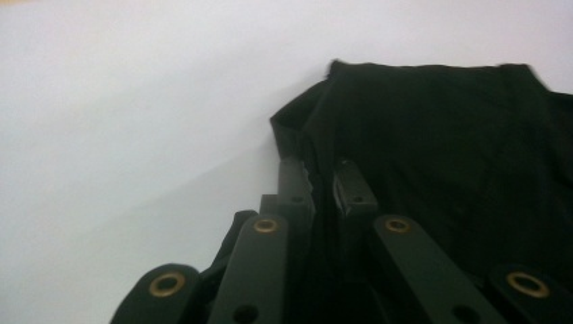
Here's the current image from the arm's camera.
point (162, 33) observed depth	16.6cm
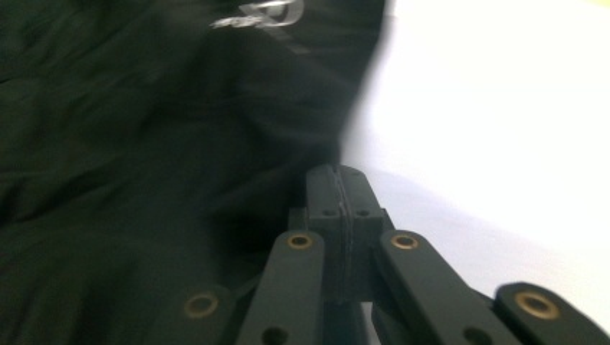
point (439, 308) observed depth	5.2cm
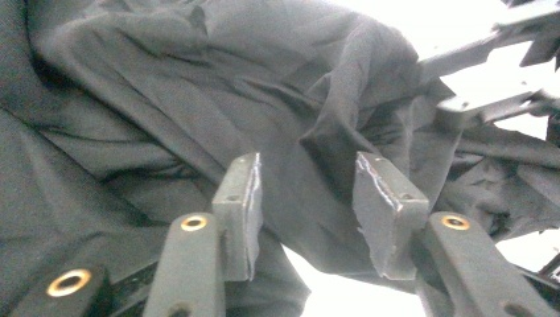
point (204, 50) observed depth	12.3cm
